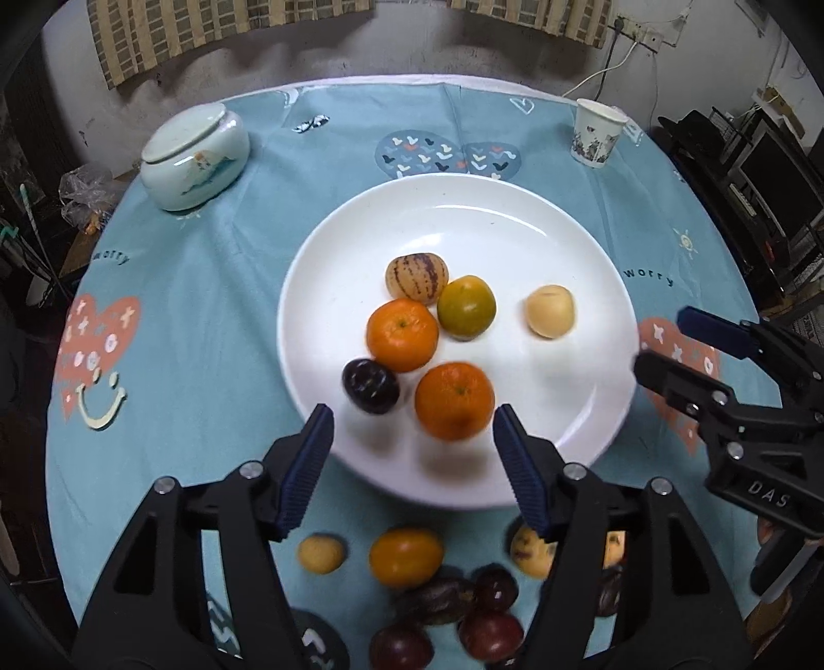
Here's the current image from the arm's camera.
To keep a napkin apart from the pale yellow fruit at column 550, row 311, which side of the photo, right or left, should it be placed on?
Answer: left
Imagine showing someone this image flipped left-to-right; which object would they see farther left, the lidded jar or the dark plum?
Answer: the dark plum
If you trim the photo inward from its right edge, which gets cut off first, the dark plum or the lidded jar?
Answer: the dark plum
